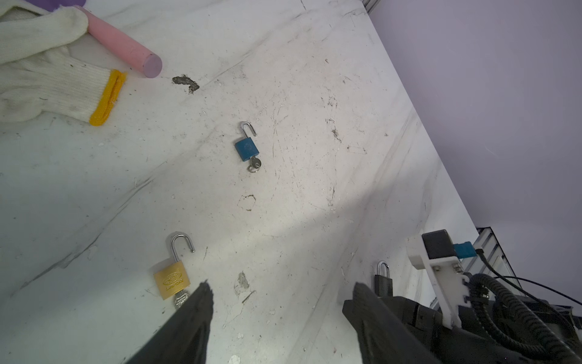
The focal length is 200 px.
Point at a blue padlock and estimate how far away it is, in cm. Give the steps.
Pixel: (245, 147)
Opposite edges: (243, 122), (250, 171)
Size in the image = √((250 − 243)² + (171 − 122)²) = 49 px
Actual size ≈ 7.0 cm
Depth = focal length × actual size / size in the image = 200 × 7.0 / 49 = 28.6 cm
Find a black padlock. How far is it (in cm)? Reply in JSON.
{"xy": [382, 282], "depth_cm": 31.1}
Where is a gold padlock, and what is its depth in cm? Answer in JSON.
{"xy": [172, 281], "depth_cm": 19.4}
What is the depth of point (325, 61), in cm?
44.0
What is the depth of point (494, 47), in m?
0.475
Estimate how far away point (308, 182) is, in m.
0.317
